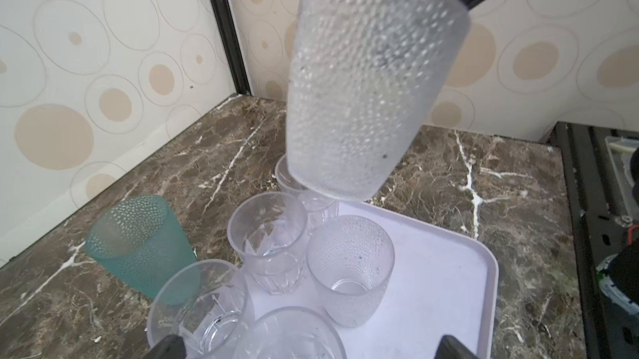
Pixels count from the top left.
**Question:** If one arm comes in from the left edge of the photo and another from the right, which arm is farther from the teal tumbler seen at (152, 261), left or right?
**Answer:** Right

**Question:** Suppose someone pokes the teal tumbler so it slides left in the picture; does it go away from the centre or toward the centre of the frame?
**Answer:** Away from the centre

